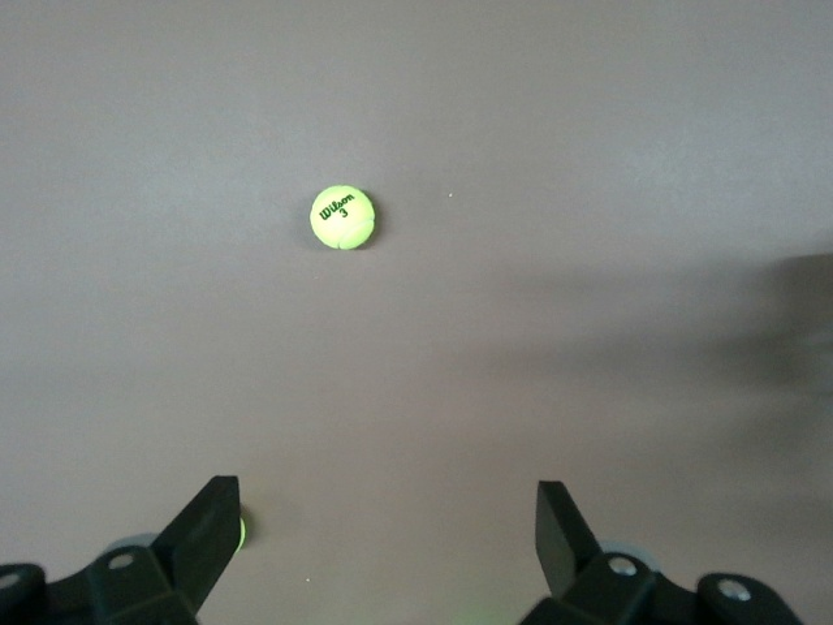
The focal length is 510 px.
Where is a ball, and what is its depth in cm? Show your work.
Location: (342, 215)
Opposite edges: (310, 217), (374, 217)
Size in pixels = 374 - 310 = 64 px
Physical size: about 6.7 cm
Distance = focal length * physical size / size in pixels = 510 * 6.7 / 64 = 53.4 cm
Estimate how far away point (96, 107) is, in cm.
56.3
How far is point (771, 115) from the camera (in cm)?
56.1
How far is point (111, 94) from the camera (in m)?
0.560
